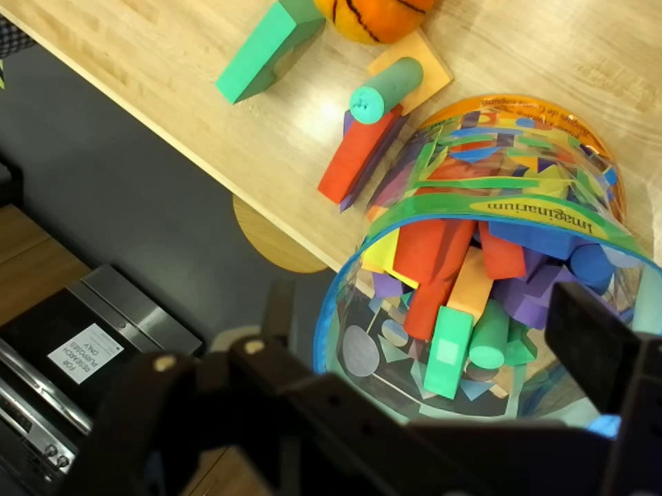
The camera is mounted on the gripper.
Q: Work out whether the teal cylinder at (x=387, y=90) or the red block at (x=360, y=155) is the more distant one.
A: red block
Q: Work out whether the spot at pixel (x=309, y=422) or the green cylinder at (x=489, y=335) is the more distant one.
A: green cylinder at (x=489, y=335)
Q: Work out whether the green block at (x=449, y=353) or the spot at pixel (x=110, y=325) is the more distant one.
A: spot at pixel (x=110, y=325)
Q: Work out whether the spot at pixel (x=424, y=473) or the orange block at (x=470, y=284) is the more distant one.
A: orange block at (x=470, y=284)
